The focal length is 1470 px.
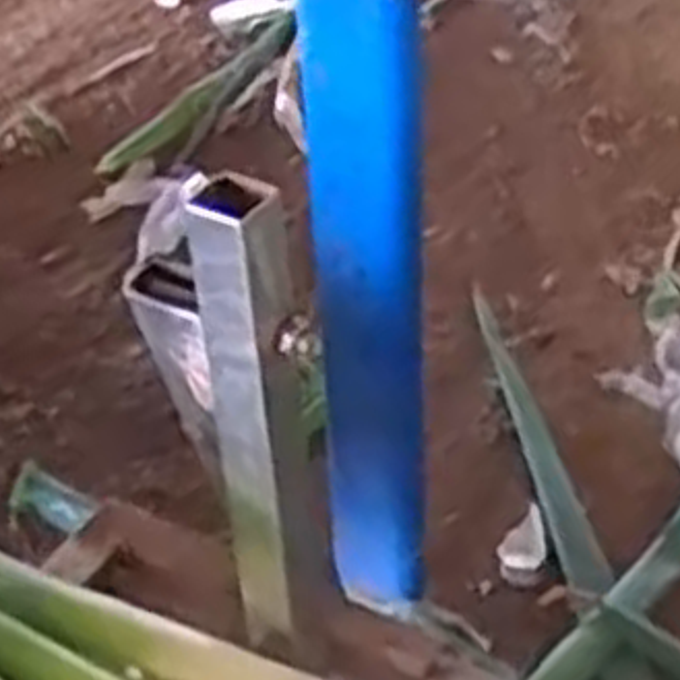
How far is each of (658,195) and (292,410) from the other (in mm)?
991

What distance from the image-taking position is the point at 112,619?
66.8 centimetres

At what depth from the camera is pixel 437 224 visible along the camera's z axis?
1.49 metres

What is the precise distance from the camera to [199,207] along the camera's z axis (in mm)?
529

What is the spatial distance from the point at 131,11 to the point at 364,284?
1178 millimetres

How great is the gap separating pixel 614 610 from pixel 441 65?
922 mm

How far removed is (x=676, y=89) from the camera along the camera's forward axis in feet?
5.54

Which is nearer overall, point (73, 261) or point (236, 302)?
point (236, 302)

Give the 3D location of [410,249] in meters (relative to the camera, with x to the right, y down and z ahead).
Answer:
(0.036, -0.047, 0.760)

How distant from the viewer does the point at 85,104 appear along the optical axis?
1722 mm

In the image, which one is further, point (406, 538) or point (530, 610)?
point (530, 610)

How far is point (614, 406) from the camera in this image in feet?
4.08

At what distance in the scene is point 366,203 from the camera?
0.73 meters

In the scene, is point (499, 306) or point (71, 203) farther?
point (71, 203)

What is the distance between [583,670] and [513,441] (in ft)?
0.82

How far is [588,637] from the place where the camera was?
1021 mm

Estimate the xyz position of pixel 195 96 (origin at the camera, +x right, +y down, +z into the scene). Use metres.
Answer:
(-0.167, -0.282, 1.707)

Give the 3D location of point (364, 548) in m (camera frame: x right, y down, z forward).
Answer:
(0.015, 0.121, 0.865)

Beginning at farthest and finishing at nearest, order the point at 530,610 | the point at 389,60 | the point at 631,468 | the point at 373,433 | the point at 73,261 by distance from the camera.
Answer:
the point at 73,261 → the point at 631,468 → the point at 530,610 → the point at 373,433 → the point at 389,60

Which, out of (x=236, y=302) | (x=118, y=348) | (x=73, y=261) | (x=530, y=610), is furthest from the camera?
(x=73, y=261)

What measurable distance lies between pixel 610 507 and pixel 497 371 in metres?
0.18

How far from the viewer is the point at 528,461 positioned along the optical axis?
3.919 ft

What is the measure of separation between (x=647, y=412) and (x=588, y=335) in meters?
0.13
